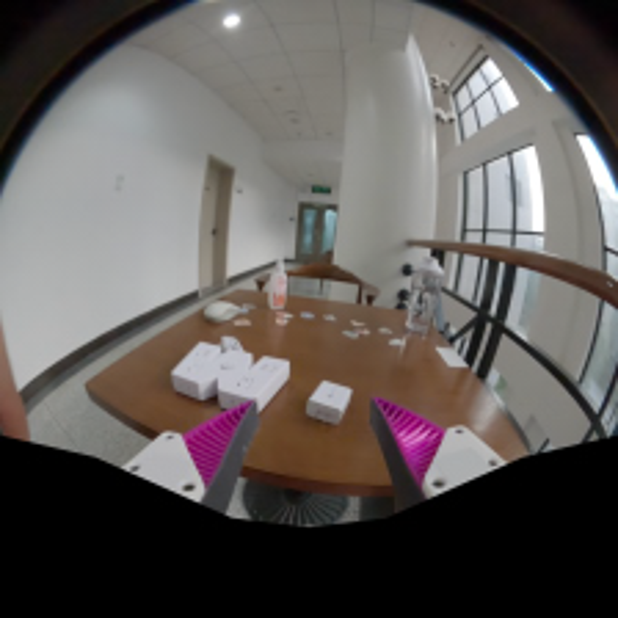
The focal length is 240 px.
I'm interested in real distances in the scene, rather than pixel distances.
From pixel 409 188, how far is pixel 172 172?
2.432 metres

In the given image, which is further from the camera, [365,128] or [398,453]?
[365,128]

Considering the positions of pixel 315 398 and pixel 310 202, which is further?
pixel 310 202

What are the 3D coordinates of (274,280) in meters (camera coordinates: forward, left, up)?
(0.665, 0.097, 0.079)

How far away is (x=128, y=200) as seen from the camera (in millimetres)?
1556

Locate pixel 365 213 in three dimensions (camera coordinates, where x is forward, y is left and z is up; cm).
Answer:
(162.0, -40.5, 68.2)

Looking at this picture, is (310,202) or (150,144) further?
(310,202)

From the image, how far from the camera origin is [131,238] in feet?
5.703

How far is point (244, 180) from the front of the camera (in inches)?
154.18

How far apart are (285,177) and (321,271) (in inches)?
235.38

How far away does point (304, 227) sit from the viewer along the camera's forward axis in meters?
7.219

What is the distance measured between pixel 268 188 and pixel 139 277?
4185 mm

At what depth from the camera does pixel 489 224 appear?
4.175m

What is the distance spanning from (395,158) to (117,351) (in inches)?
105.50

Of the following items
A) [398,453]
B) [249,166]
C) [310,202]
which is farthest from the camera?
[310,202]

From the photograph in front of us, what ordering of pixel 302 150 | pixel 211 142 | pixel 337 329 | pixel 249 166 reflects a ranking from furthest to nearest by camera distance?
pixel 302 150 > pixel 249 166 > pixel 211 142 > pixel 337 329

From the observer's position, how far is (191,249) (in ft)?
9.357

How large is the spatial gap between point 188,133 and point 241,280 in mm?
2963

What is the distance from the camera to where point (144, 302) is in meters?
2.095

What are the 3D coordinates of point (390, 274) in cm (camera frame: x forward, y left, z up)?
(162.1, -56.7, 23.7)

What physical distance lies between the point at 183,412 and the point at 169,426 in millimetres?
32

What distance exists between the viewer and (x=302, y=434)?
0.845 feet

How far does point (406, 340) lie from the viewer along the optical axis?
1.842 ft
